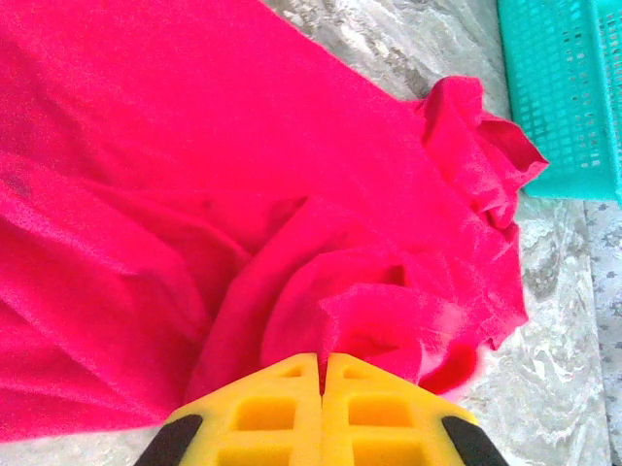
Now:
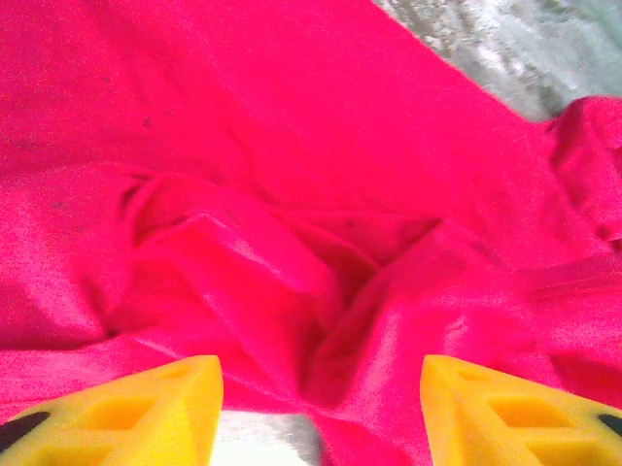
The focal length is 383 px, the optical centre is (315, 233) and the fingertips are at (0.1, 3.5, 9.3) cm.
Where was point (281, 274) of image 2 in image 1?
[98, 253]
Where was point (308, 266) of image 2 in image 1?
[141, 247]
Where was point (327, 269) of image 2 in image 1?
[171, 251]
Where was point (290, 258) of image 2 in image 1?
[112, 238]
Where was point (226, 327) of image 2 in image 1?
[38, 330]
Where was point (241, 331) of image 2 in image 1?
[57, 336]
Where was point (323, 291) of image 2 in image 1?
[165, 277]
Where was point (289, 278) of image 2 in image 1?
[111, 258]
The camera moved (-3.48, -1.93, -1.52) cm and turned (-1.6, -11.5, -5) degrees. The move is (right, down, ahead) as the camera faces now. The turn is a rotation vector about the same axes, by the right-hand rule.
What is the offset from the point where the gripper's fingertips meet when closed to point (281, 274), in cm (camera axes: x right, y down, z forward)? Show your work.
Match in image 1: (98, 253)
Lens distortion: small
Without the rotation = (98, 253) rotated by (1.6, 11.5, 5) degrees = (190, 227)
Shift in x = 190 − 281 = -91 px
Pixels from centre = 190 − 315 = -125 px
Depth = (focal length × move right − pixels from centre × move ahead) ÷ shift = (383 × (-3.48) − (-125) × (-1.52)) ÷ (-91) = (-1332.84 − 190) ÷ (-91) = -1522.84 ÷ (-91) = 16.7 cm
Right of the camera = (x − centre x) × depth ÷ focal length = (281 − 315) × 16.7 ÷ 383 = -1.5 cm
Down from the camera = (y − centre y) × depth ÷ focal length = (274 − 233) × 16.7 ÷ 383 = 1.8 cm
From the fingertips = (right, down, depth) − fingertips = (-1.5, 1.8, 16.7) − (0.1, 3.5, 9.3) = (-1.6, -1.7, 7.4) cm
Is that point where the fingertips would close? no
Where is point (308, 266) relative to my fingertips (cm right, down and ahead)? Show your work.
Match in image 1: (141, 247)
Lens distortion: small
Without the rotation = (141, 247) rotated by (1.6, 11.5, 5) degrees = (227, 225)
Shift in x = 227 − 308 = -81 px
Pixels from centre = 227 − 315 = -88 px
Depth = (focal length × move right − pixels from centre × move ahead) ÷ shift = (383 × (-3.48) − (-88) × (-1.52)) ÷ (-81) = (-1332.84 − 133.76) ÷ (-81) = -1466.6 ÷ (-81) = 18.1 cm
Right of the camera = (x − centre x) × depth ÷ focal length = (308 − 315) × 18.1 ÷ 383 = -0.3 cm
Down from the camera = (y − centre y) × depth ÷ focal length = (266 − 233) × 18.1 ÷ 383 = 1.6 cm
From the fingertips = (right, down, depth) − fingertips = (-0.3, 1.6, 18.1) − (0.1, 3.5, 9.3) = (-0.4, -1.9, 8.8) cm
Is that point where the fingertips would close? no
